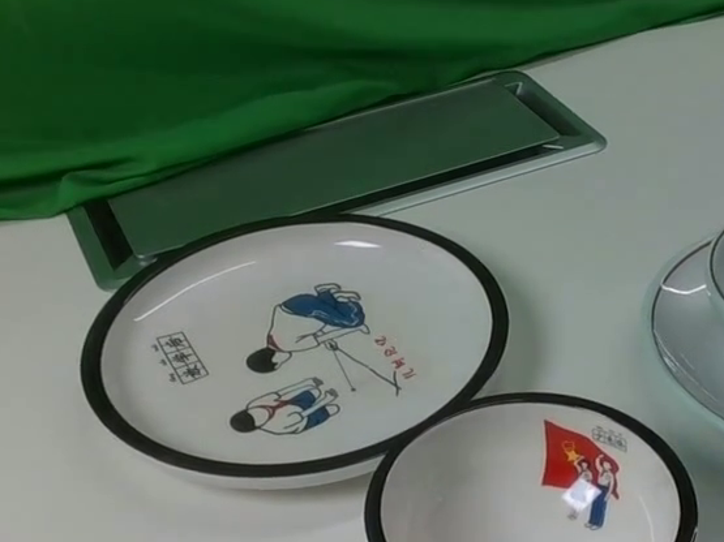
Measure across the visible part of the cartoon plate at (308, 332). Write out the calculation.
Real span: about 19.0 cm
Edges: (81, 364), (505, 342)
Span in pixels = sqrt((505 - 81)^2 + (364 - 342)^2) = 425 px
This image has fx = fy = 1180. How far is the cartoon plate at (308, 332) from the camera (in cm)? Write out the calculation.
Depth = focal length * real span / span in pixels = 1180 * 19.0 / 425 = 52.8 cm
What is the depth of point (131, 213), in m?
0.657
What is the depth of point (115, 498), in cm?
49.4
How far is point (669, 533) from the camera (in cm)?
40.7
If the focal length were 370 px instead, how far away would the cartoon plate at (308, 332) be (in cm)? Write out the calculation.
Depth = focal length * real span / span in pixels = 370 * 19.0 / 425 = 16.5 cm
